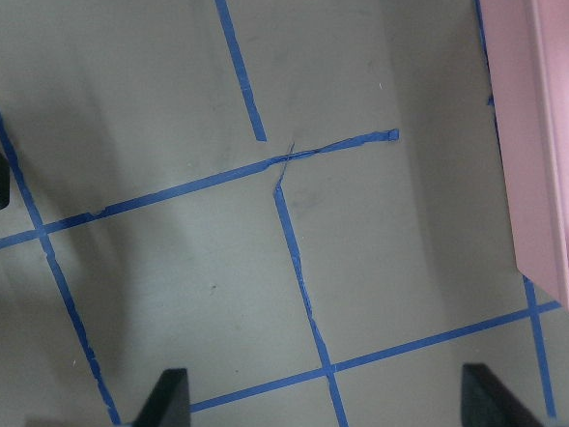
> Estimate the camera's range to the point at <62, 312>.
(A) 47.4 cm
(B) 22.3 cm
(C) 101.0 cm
(A)
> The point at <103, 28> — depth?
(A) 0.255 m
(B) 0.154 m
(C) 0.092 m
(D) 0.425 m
(D)
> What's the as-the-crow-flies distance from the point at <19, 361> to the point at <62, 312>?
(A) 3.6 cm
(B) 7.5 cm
(B)
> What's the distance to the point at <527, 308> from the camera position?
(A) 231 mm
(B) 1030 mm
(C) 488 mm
(C)
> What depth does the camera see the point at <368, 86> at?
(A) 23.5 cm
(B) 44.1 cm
(B)
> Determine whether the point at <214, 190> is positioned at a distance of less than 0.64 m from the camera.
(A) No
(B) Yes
(B)
